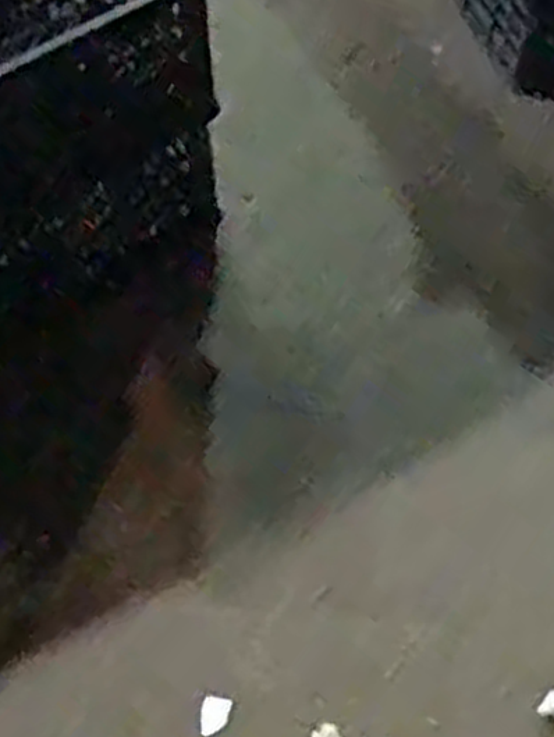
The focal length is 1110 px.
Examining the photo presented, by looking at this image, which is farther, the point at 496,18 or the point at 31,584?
the point at 496,18

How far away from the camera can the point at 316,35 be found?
211.3cm

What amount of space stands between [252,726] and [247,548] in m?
0.23

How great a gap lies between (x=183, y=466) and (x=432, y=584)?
1.256 ft

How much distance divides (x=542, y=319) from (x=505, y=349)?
0.08 m

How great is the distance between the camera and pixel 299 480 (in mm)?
1583

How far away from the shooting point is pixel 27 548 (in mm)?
1489

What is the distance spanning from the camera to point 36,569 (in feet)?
4.89

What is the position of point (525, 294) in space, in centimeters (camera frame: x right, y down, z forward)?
(36.9, -11.2, 166.3)

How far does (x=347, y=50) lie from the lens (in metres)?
2.11

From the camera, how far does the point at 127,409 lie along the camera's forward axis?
166.5 cm

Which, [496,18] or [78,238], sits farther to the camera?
[496,18]

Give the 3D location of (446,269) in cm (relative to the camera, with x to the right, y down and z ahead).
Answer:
(25.3, -15.0, 166.9)

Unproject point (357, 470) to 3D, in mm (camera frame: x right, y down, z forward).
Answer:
(113, 144, 1596)

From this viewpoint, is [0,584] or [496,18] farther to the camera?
[496,18]

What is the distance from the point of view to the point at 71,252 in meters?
1.50

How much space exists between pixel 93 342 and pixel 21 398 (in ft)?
0.48

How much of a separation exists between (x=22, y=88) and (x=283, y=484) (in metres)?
0.65

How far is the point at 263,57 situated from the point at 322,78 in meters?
0.13

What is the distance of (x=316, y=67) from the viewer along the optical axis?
84.89 inches

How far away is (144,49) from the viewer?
4.470 ft
